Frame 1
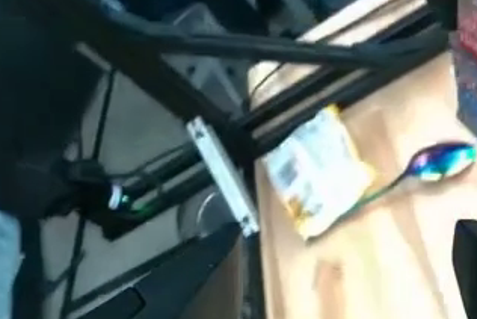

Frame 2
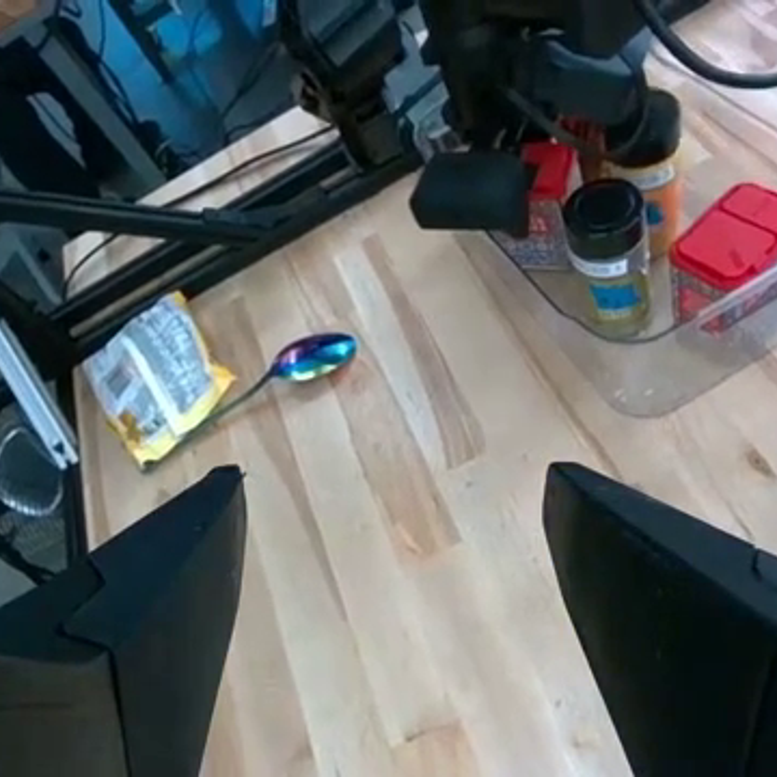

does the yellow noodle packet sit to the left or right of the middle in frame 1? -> right
